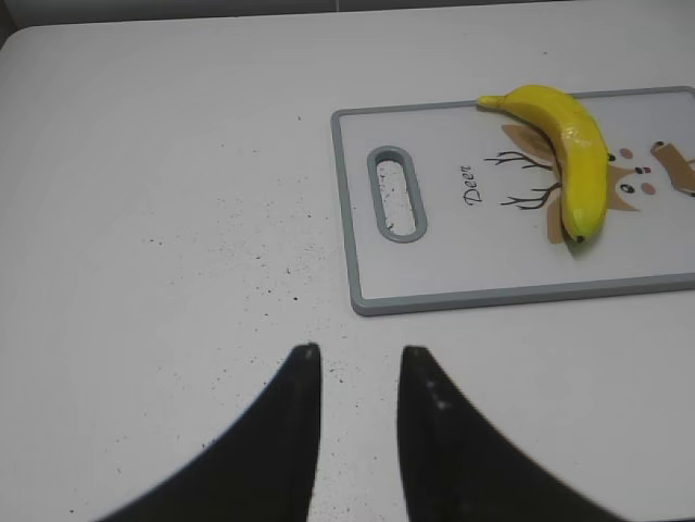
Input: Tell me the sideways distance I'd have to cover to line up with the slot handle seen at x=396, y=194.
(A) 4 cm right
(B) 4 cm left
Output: A
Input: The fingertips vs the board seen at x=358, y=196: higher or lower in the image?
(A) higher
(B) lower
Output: B
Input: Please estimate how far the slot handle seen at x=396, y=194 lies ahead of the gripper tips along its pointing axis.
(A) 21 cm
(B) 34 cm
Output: B
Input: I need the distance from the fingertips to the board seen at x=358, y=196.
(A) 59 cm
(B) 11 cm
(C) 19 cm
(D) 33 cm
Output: D
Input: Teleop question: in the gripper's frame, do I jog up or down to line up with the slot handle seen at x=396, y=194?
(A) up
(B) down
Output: B
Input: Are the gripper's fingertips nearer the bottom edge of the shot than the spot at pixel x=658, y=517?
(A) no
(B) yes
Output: A
